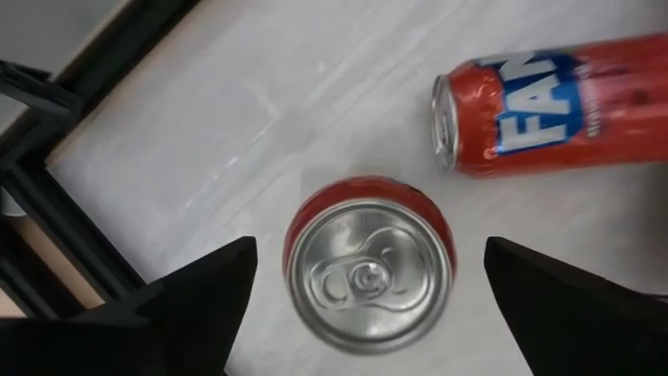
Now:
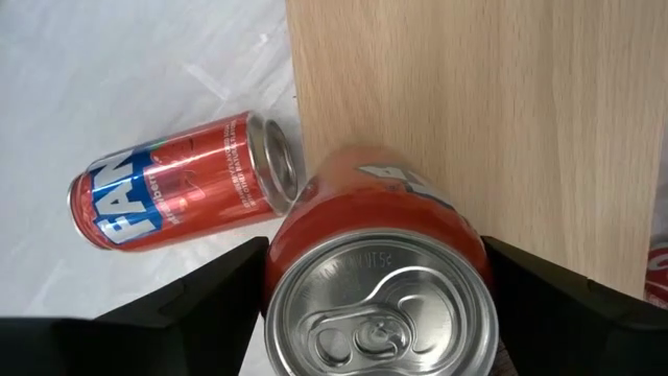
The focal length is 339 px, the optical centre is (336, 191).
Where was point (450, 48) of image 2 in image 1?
out of view
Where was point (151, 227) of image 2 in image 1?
[560, 136]
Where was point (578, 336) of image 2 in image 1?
on the gripper
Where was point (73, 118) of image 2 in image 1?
[386, 30]
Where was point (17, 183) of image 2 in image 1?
[293, 93]
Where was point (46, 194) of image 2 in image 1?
[322, 111]
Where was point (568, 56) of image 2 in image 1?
out of view
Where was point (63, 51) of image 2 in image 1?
out of view
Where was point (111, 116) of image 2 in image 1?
[430, 34]
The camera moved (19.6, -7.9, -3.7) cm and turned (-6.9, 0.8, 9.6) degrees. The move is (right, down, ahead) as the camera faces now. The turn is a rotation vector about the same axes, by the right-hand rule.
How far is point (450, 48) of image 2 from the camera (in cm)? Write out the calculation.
Same point in image 1: out of view, so can't triangulate
Depth ≈ 17.6 cm
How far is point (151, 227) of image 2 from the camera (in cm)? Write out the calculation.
Same point in image 1: (560, 136)
Lens distortion: small
Corrected for the turn = (560, 136) rotated by (6.9, -0.8, -9.6) degrees = (545, 56)
Disparity in x = 545 − 151 = 394 px
Pixels from centre = 545 − 336 = 209 px
Depth = (focal length × move right − pixels from centre × move ahead) ÷ disparity = (339 × 19.6 − 209 × (-3.7)) ÷ 394 = (6644.4 − (-773.3)) ÷ 394 = 7417.7 ÷ 394 = 18.8 cm
